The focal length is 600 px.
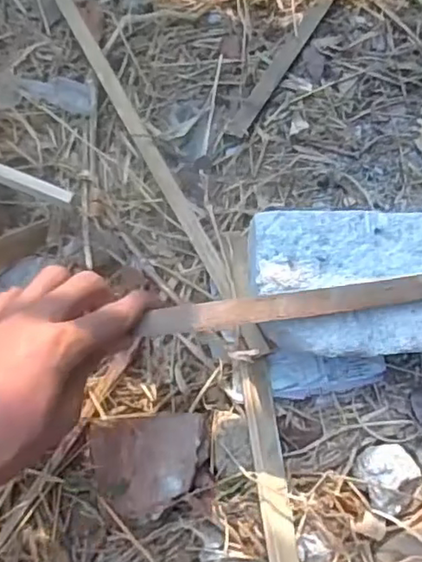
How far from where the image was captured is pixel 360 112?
49.0cm

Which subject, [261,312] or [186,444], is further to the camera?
[186,444]

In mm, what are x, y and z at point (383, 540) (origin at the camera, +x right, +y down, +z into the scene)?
(125, 188, 429)

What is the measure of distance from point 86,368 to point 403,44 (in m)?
0.37

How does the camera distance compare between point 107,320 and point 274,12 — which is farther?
point 274,12

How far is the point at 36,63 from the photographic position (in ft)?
1.63

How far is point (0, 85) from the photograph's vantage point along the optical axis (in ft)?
1.61

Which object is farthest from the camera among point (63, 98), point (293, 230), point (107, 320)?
point (63, 98)

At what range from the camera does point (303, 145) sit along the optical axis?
1.602 feet

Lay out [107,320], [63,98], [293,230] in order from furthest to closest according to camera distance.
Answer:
[63,98], [293,230], [107,320]

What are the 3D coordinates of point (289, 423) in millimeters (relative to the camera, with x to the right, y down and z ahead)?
(61, 110, 462)

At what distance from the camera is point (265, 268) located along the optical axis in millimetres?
401

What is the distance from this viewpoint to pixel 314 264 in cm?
40.4

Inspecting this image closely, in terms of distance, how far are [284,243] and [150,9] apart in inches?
9.93

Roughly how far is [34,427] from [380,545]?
270 mm

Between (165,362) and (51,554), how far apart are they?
15.9 centimetres

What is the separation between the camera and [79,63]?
1.640ft

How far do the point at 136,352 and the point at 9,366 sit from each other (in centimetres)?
16.4

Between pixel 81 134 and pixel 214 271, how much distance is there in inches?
6.39

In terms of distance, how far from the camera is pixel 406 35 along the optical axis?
0.49 meters

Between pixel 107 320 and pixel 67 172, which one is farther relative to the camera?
pixel 67 172

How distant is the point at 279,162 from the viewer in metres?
0.49

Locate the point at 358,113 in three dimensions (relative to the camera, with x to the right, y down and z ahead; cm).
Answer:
(12.5, -14.2, 49.1)
